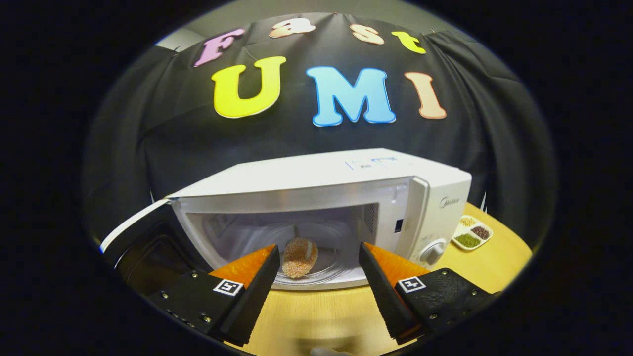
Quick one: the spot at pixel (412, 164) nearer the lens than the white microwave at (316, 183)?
No
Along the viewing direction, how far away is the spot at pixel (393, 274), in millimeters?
81 mm
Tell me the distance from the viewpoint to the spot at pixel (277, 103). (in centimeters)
50.1 cm
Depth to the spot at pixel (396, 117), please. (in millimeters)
524 mm
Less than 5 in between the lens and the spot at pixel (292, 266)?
No
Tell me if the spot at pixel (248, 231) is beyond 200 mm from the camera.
Yes
